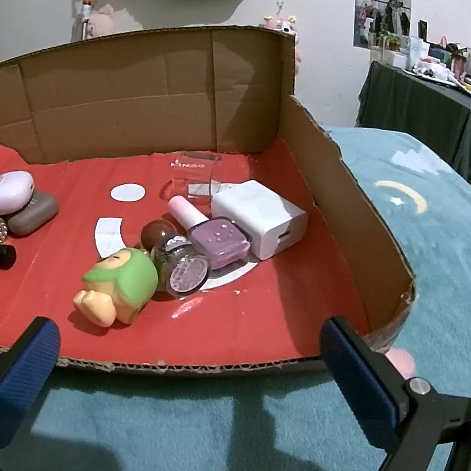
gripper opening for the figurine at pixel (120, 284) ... 3.3 cm
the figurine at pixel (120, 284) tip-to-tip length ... 4.7 cm
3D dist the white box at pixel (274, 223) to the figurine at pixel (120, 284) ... 10.5 cm
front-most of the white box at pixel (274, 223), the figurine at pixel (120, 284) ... The figurine
